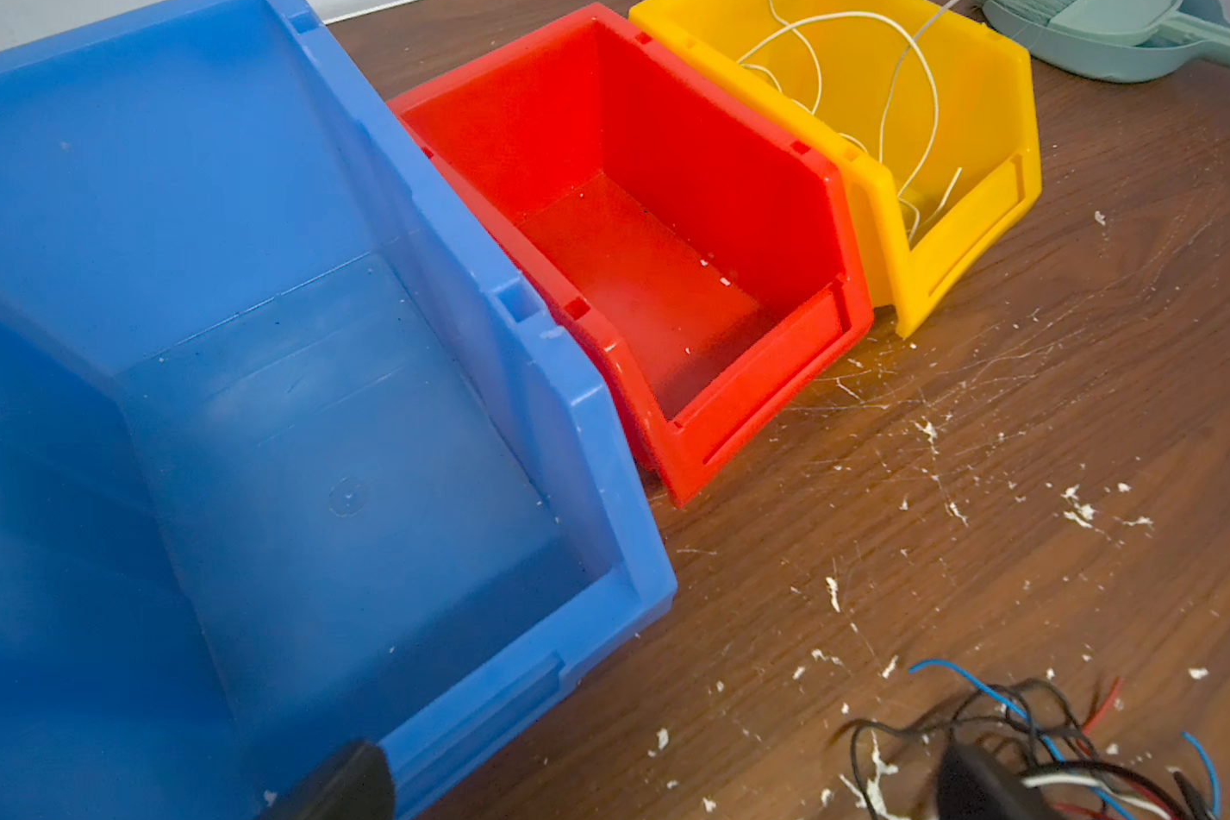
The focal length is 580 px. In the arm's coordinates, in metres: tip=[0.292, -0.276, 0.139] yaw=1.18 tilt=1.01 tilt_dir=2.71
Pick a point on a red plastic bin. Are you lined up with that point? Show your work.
Red plastic bin: pixel (662, 209)
Where the gripper would land, going straight down: (631, 776)
Gap right in the image ≈ 0.011 m
Gap up in the image ≈ 0.244 m
Image right, in the arm's axes = (cos(yaw), sin(yaw)) = (cos(1.18), sin(1.18)) = (0.381, 0.925)
Image up, in the arm's axes = (-sin(yaw), cos(yaw)) = (-0.925, 0.381)
Move = gap right · image right + gap up · image up = 0.011 · (0.381, 0.925) + 0.244 · (-0.925, 0.381) = (-0.222, 0.103) m
New position = tip + move = (0.292, -0.276) + (-0.222, 0.103) = (0.070, -0.173) m
Distance to move = √((-0.222)² + 0.103²) = 0.245 m
Lined up (within 0.02 m)? 0.245 ≥ 0.02, so no
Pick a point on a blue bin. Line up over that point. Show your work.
Blue bin: pixel (236, 507)
Where the gripper would land, going straight down: (631, 776)
Gap right in the image ≈ -0.161 m
Gap up in the image ≈ 0.087 m
Image right, in the arm's axes = (cos(yaw), sin(yaw)) = (cos(1.18), sin(1.18)) = (0.381, 0.925)
Image up, in the arm's axes = (-sin(yaw), cos(yaw)) = (-0.925, 0.381)
Move = gap right · image right + gap up · image up = -0.161 · (0.381, 0.925) + 0.087 · (-0.925, 0.381) = (-0.142, -0.116) m
New position = tip + move = (0.292, -0.276) + (-0.142, -0.116) = (0.150, -0.392) m
Distance to move = √((-0.142)² + (-0.116)²) = 0.183 m
Lined up to begin with (within 0.02 m)? 0.183 ≥ 0.02, so no
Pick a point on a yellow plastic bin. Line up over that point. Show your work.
Yellow plastic bin: pixel (708, 19)
Where the gripper would land, going straight down: (631, 776)
Gap right in the image ≈ 0.030 m
Gap up in the image ≈ 0.311 m
Image right, in the arm's axes = (cos(yaw), sin(yaw)) = (cos(1.18), sin(1.18)) = (0.381, 0.925)
Image up, in the arm's axes = (-sin(yaw), cos(yaw)) = (-0.925, 0.381)
Move = gap right · image right + gap up · image up = 0.030 · (0.381, 0.925) + 0.311 · (-0.925, 0.381) = (-0.276, 0.146) m
New position = tip + move = (0.292, -0.276) + (-0.276, 0.146) = (0.016, -0.130) m
Distance to move = √((-0.276)² + 0.146²) = 0.312 m
Lined up to begin with (within 0.02 m)? 0.312 ≥ 0.02, so no
